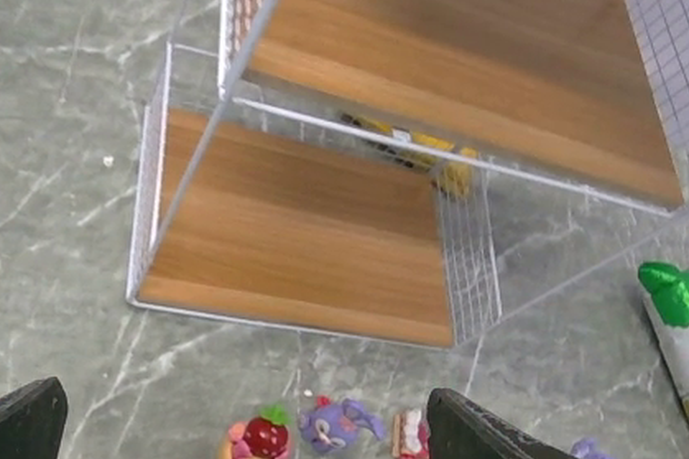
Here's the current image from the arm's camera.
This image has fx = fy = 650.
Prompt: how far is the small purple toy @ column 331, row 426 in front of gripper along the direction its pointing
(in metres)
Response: 0.164 metres

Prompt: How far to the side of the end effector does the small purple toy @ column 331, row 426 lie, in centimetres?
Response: right 5.0 centimetres

